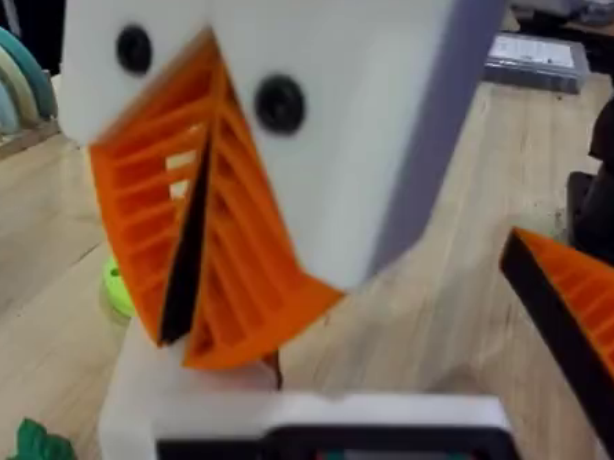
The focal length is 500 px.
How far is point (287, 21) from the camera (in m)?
0.09
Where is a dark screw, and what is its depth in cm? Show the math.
Location: (132, 44)
Opposite edges: (134, 25), (134, 75)
Size in pixels = 75 - 25 = 50 px
Real size: about 1.1 cm
Depth = focal length * real size / size in pixels = 500 * 1.1 / 50 = 11.0 cm
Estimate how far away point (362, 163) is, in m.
0.09
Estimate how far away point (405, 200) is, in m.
0.10
